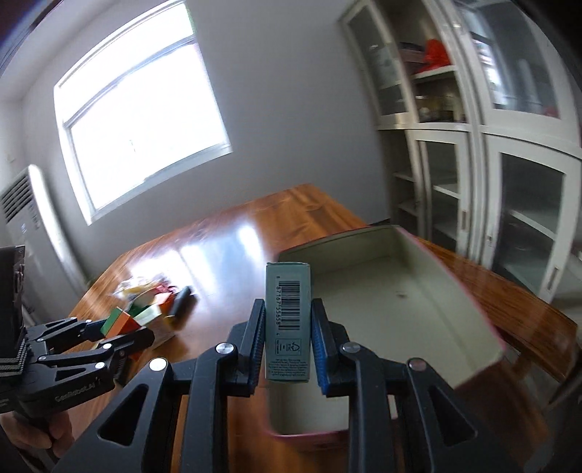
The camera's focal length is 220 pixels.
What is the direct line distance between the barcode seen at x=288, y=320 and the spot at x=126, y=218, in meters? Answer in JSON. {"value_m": 1.737}
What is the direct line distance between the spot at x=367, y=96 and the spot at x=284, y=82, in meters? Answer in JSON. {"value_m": 0.549}
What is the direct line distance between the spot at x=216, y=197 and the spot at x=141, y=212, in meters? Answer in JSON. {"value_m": 0.595}
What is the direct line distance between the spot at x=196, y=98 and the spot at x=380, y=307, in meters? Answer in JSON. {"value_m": 1.562}
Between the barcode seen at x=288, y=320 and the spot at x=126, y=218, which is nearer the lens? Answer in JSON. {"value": "barcode seen at x=288, y=320"}
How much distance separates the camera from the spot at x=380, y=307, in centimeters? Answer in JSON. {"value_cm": 23.8}
